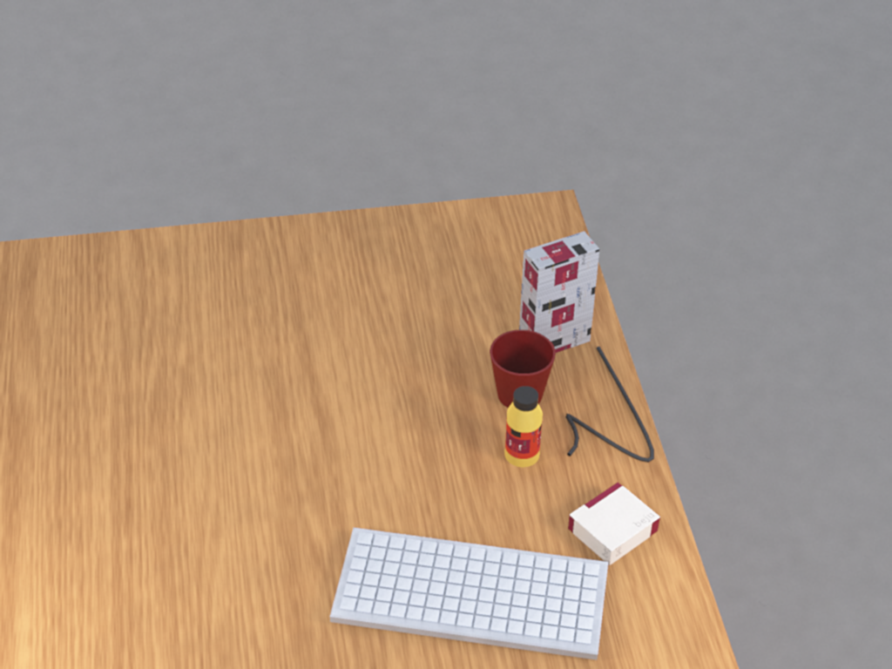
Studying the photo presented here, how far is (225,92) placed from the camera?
12.302 ft

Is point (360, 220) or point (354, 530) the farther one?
point (360, 220)

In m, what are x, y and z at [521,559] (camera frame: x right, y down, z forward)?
(0.087, 0.260, 1.834)

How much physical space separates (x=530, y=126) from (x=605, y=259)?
48.4 centimetres

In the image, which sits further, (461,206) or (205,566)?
(461,206)

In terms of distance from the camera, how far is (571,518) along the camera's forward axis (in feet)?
6.136

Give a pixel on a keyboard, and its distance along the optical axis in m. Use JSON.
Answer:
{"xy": [472, 593], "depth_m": 1.798}

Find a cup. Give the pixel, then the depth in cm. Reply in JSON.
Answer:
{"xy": [521, 362], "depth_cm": 205.2}

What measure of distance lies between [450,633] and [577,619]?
5.66 inches

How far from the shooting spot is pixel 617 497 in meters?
1.889

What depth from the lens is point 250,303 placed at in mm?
2169

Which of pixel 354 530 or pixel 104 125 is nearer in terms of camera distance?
pixel 354 530

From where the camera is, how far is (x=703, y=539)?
9.162 ft

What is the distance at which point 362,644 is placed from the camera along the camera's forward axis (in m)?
1.768

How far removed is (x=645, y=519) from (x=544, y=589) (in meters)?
0.154

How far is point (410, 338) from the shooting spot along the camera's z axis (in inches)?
83.58

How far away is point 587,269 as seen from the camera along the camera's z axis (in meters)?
2.025

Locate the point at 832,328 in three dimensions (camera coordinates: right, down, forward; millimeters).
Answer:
(775, -11, 3187)

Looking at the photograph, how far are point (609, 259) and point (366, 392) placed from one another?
4.522 ft
